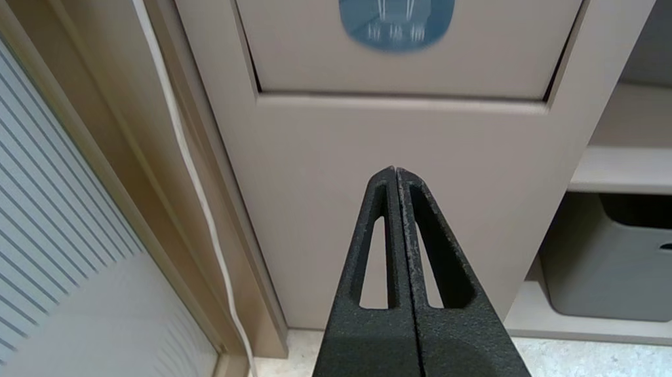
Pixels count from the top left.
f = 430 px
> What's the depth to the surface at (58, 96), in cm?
Approximately 35.7cm
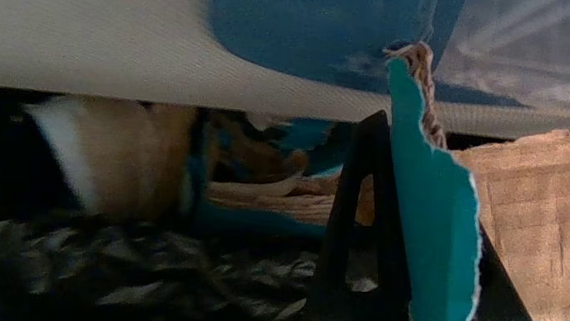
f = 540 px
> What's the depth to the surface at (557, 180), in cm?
Approximately 10.7cm
